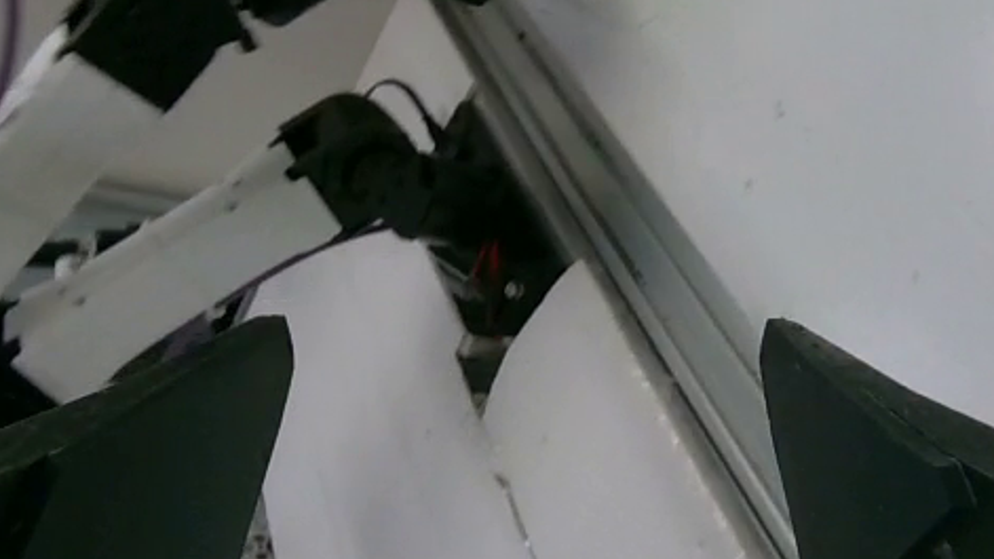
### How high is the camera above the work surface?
12.9 inches

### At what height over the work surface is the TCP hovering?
9.5 inches

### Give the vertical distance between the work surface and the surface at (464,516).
0.0 inches

